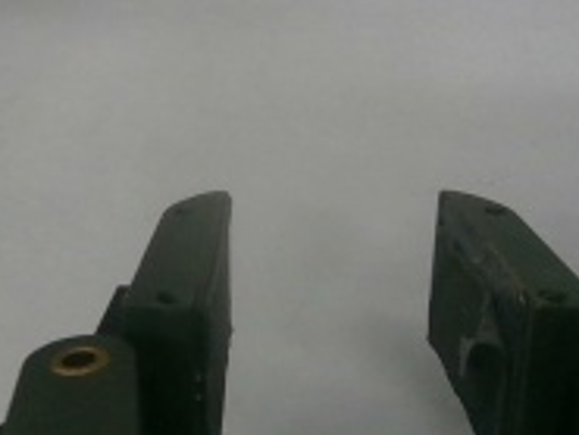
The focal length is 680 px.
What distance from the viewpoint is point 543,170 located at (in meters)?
0.141

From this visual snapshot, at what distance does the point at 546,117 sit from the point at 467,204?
0.204 ft

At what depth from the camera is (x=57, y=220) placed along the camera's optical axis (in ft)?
0.563

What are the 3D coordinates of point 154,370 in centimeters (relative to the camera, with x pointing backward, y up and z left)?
(-7.5, -1.7, 1.5)

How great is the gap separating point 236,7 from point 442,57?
65 mm

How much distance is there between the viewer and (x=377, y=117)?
0.526 ft

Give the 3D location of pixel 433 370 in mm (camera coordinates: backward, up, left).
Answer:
(-126, -28, -26)

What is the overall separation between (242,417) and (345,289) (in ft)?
0.106

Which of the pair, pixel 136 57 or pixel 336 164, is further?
pixel 136 57

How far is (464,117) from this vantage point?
153mm

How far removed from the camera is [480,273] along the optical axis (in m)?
0.085

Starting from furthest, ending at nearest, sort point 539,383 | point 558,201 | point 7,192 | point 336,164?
1. point 7,192
2. point 336,164
3. point 558,201
4. point 539,383

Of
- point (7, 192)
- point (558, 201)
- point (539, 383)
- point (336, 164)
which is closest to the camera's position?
point (539, 383)

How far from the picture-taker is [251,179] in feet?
0.528

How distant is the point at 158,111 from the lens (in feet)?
0.597

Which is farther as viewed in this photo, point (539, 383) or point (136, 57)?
point (136, 57)

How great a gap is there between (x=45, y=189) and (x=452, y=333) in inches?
4.86

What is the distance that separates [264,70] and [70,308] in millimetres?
78

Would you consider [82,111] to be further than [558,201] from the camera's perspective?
Yes

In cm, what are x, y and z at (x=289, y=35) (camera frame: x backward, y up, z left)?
(-18.3, 4.9, 0.0)

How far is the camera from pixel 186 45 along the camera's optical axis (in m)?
0.193

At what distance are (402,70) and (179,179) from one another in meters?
0.060

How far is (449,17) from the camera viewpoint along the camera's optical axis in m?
0.170
